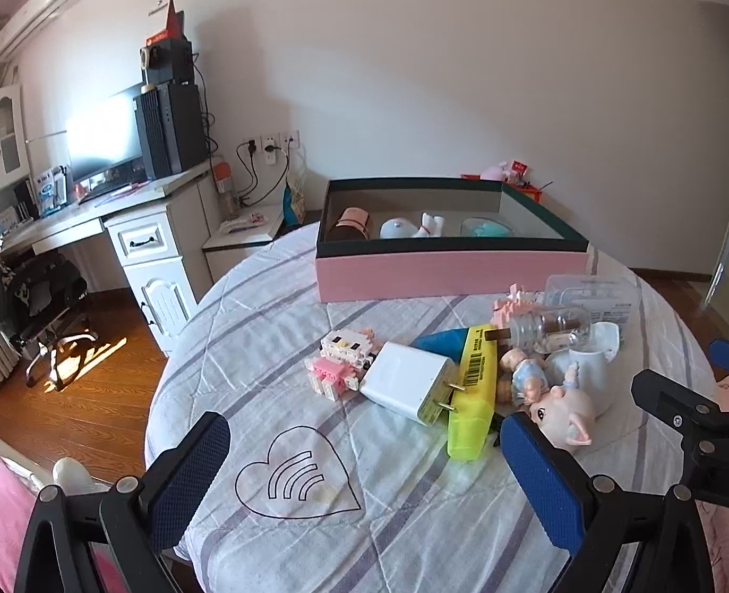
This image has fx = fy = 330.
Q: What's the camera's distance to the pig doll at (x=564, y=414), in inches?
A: 5.6 inches.
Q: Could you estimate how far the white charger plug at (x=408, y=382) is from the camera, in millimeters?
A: 182 millimeters.
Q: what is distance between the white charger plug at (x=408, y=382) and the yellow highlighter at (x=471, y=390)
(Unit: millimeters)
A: 38 millimeters.
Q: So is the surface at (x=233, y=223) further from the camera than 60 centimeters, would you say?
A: Yep.
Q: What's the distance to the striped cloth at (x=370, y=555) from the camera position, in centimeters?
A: 11.9 centimeters.
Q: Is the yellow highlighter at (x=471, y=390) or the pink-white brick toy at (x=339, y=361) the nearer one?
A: The yellow highlighter.
